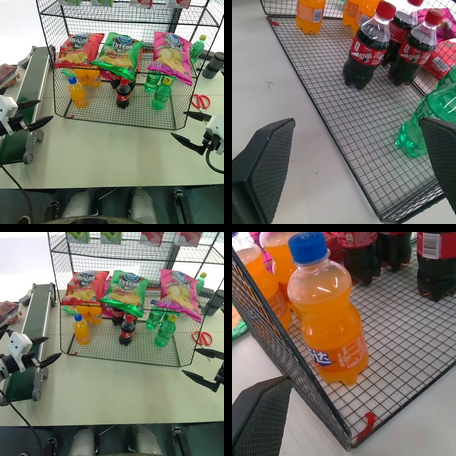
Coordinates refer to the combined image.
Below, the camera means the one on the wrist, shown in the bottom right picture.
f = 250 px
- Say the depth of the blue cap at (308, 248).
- 18.6 centimetres
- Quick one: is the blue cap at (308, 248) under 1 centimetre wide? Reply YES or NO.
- NO
